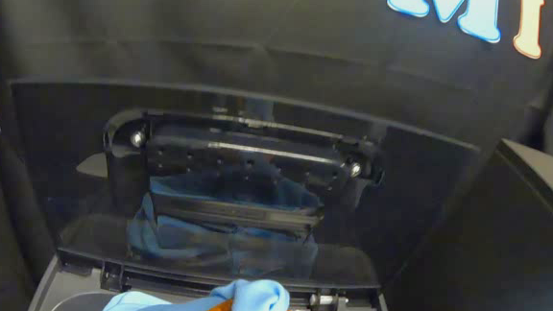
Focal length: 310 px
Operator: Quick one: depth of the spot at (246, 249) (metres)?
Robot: approximately 0.29m
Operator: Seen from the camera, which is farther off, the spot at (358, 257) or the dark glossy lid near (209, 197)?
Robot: the spot at (358, 257)
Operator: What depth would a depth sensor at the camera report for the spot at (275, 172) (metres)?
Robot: approximately 0.23m
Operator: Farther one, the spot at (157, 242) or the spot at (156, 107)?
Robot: the spot at (157, 242)
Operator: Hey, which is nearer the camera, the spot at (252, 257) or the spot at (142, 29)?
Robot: the spot at (252, 257)
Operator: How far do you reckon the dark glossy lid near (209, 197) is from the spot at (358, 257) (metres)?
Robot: approximately 0.17m
